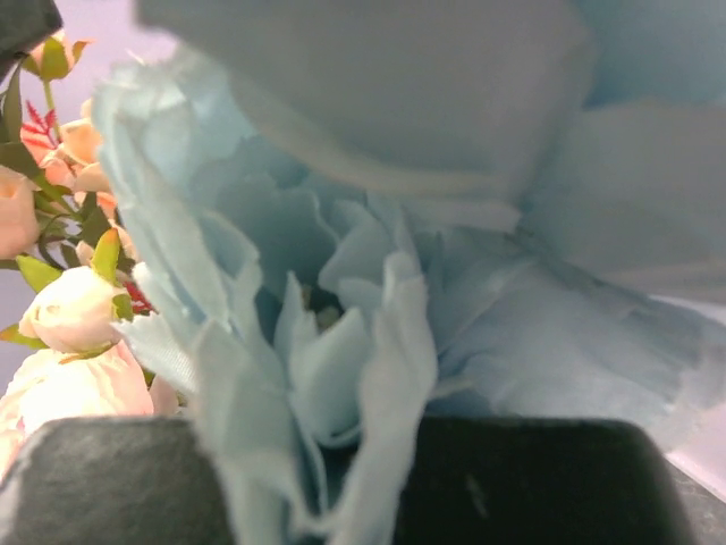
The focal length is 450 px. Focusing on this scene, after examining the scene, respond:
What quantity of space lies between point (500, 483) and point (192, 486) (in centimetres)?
2.2

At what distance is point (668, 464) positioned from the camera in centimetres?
66.1

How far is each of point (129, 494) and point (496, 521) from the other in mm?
25

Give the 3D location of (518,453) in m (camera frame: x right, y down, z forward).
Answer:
(0.012, 0.013, 0.032)

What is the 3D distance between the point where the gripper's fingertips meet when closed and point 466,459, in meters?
0.118

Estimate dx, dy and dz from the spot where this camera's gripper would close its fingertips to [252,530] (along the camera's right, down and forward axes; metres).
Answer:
(-0.005, -0.003, -0.119)

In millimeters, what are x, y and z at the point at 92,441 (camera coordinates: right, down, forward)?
(-20, 13, 33)

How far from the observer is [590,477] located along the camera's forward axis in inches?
1.22

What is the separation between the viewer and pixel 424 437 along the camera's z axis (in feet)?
0.108

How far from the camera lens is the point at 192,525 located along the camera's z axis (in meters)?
0.029

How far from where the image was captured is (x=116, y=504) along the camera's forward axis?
30mm

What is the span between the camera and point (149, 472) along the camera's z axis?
31 millimetres

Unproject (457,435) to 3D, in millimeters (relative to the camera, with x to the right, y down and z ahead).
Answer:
(7, 12, 33)

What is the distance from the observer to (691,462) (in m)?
0.650

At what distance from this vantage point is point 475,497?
30 millimetres

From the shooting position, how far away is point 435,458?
3.2 centimetres
